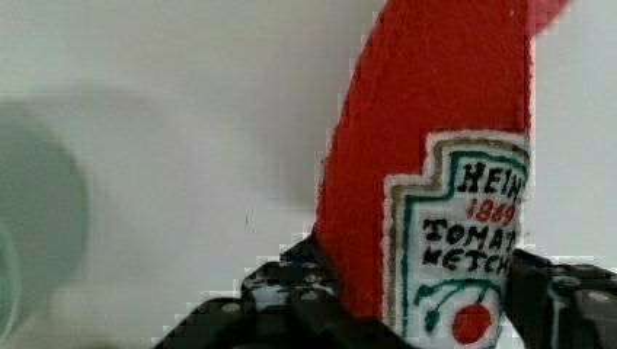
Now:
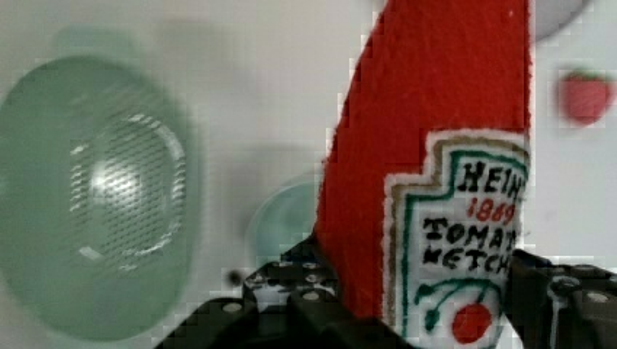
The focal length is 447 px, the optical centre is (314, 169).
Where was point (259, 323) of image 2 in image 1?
on the gripper
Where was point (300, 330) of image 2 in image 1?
on the gripper
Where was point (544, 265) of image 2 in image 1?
on the gripper
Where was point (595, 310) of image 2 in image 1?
on the gripper
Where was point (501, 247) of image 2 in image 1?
on the gripper
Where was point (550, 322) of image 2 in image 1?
on the gripper
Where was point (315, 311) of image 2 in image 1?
on the gripper
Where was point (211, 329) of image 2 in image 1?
on the gripper
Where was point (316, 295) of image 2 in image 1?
on the gripper
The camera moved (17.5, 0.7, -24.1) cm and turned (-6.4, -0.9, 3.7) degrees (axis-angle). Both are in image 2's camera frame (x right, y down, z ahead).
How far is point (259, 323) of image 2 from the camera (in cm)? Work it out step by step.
Same point in image 1: it moves with the camera, so can't triangulate
Depth by eye ≈ 10.6 cm
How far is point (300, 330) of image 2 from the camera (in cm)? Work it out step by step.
Same point in image 1: it moves with the camera, so can't triangulate
Depth by eye ≈ 10.0 cm
